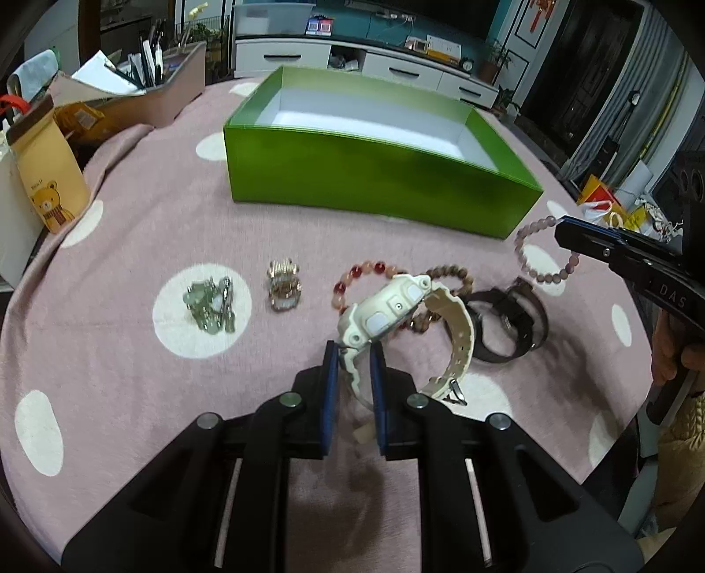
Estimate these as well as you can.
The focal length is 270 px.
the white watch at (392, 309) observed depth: 10.4 centimetres
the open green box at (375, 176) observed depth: 19.6 centimetres
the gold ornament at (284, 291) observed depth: 17.3 centimetres
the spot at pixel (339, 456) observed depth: 12.7 centimetres
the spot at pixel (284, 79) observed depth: 27.7 centimetres
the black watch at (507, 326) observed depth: 19.6 centimetres
